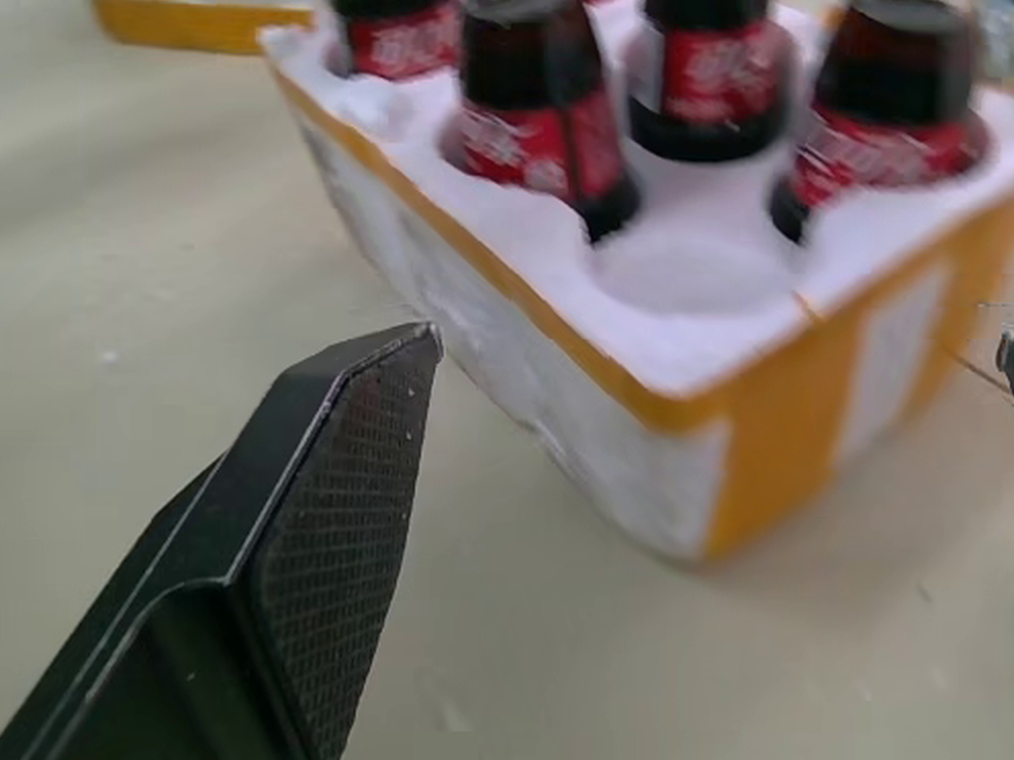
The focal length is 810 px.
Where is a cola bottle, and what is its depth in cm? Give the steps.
Location: (538, 127)
Edges: (463, 57), (592, 24)
Size in pixels = sqrt((592 - 463)^2 + (57 - 24)^2) = 133 px
True size ≈ 3.9 cm
Distance from the camera = focal length * true size / size in pixels = 810 * 3.9 / 133 = 23.8 cm
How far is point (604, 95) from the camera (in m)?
0.248
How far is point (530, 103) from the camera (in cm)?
23.3
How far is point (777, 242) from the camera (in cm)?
25.0
